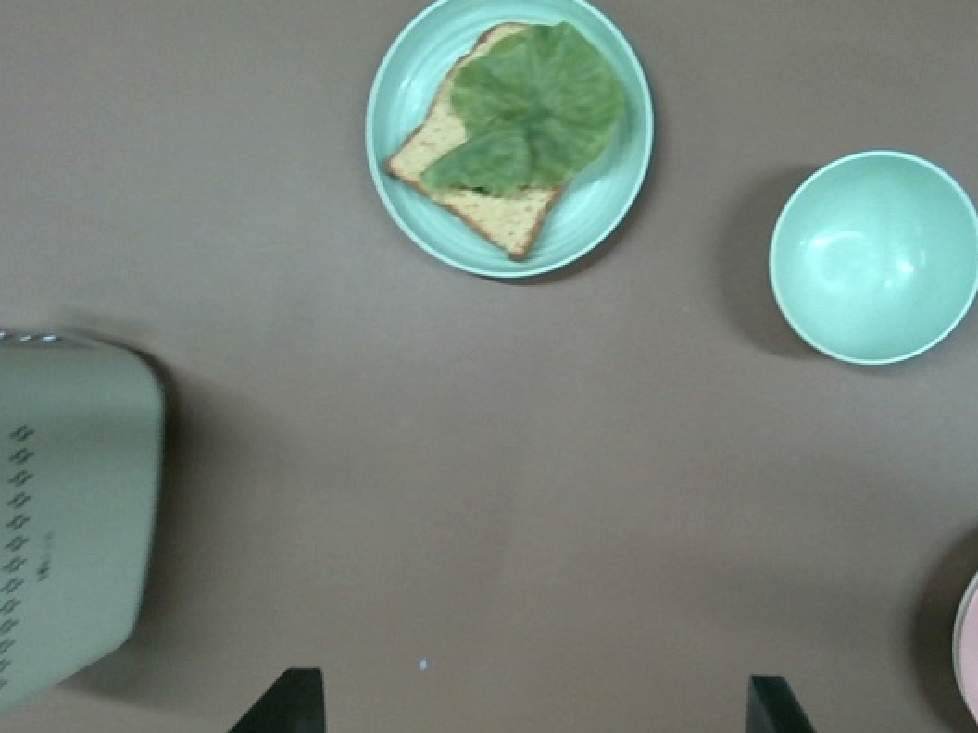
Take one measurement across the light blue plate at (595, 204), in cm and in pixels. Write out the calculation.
True size ≈ 20.0 cm
Edge pixels: (365, 134), (652, 134)
Size in the image = 652 - 365 = 287 px
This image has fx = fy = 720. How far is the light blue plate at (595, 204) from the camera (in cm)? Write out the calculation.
Depth = focal length * true size / size in the image = 720 * 20.0 / 287 = 50.2 cm
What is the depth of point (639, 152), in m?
0.492
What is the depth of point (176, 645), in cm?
57.5
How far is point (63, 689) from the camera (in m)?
0.585
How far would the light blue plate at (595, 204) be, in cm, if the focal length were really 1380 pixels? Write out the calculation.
Depth = focal length * true size / size in the image = 1380 * 20.0 / 287 = 96.2 cm
